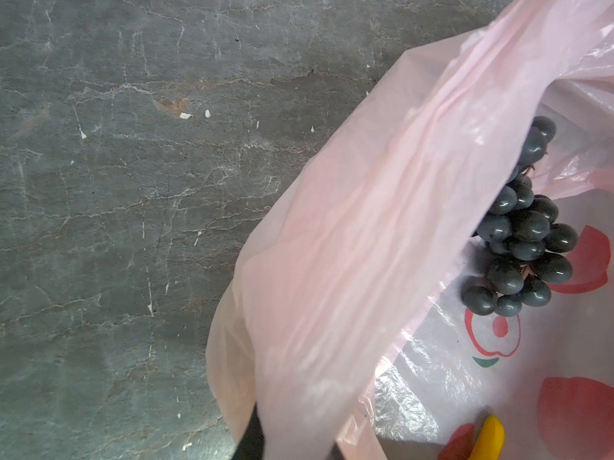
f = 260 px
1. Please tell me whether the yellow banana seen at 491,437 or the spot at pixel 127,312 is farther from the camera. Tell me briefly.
The yellow banana seen at 491,437 is farther.
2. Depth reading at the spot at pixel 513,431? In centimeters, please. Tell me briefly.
Maybe 18.9 centimetres.
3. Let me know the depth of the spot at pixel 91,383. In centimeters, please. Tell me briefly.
Close to 12.7 centimetres.
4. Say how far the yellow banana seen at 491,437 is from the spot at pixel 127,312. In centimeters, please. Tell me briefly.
Just about 22.9 centimetres.
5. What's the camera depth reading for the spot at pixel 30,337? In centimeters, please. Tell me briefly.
12.2 centimetres from the camera.
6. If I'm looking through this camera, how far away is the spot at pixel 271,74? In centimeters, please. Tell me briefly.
It's 18.3 centimetres away.
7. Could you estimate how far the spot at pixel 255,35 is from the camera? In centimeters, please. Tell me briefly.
The depth is 18.5 centimetres.
